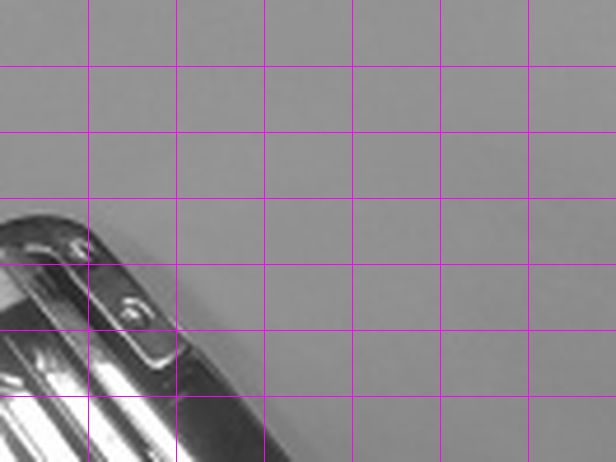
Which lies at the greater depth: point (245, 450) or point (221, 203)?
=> Point (221, 203).
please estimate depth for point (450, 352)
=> About 18.6 cm.
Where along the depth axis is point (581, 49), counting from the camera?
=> About 24.0 cm.
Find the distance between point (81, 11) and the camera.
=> About 25.6 cm.
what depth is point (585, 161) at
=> About 21.6 cm.
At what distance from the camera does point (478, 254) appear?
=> About 20.0 cm.
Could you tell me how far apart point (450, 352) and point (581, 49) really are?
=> About 9.3 cm.
